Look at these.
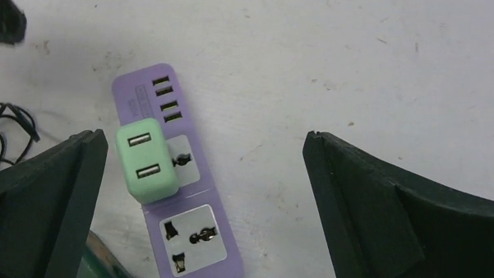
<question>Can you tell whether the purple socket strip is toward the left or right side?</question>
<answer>left</answer>
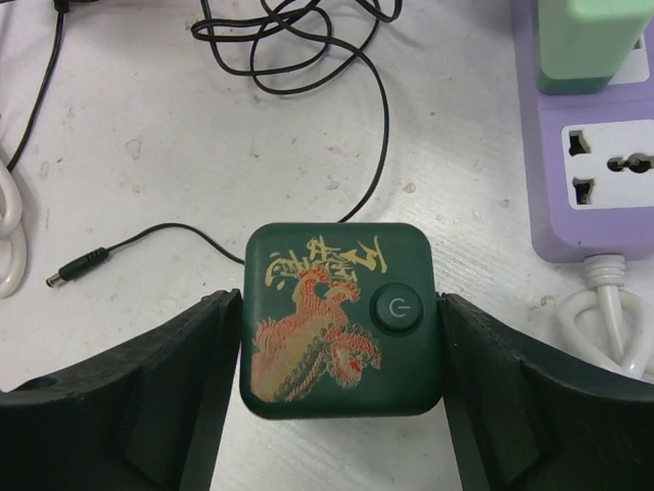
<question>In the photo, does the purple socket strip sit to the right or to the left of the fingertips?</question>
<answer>right</answer>
